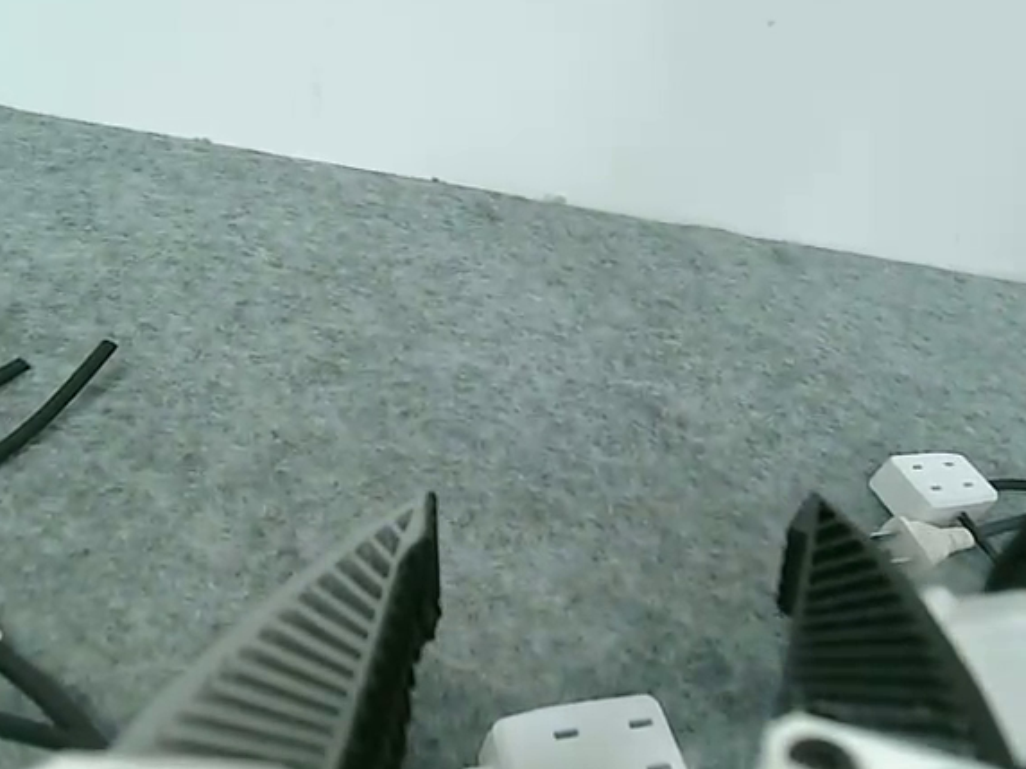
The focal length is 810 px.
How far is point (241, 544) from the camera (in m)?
0.240
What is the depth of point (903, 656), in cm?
9.0
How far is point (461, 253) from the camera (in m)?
0.406
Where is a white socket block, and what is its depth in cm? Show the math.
Position in the image: (574, 755)
Edges: (481, 750), (678, 750)
Apparent span = 678 - 481 = 197 px
True span ≈ 5.0 cm
Depth = focal length * true span / apparent span = 810 * 5.0 / 197 = 20.6 cm
